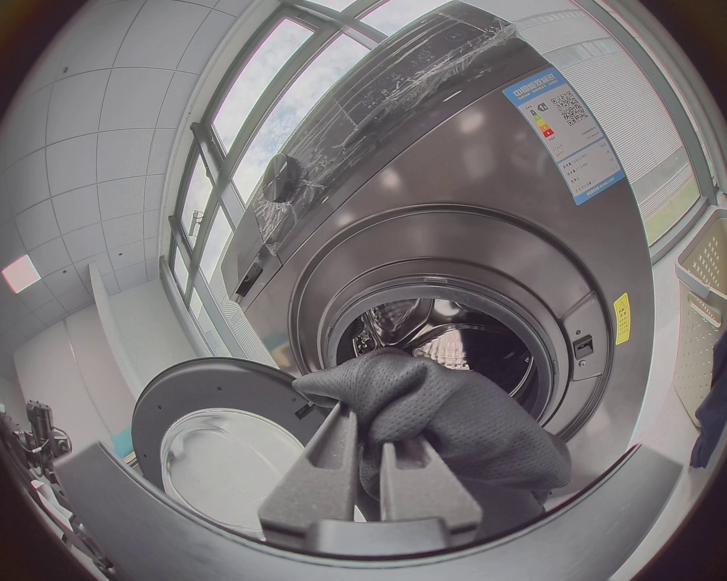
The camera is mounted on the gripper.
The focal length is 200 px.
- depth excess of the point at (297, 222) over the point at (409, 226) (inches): 1.8
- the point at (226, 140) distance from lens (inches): 50.2
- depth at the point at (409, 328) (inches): 21.8
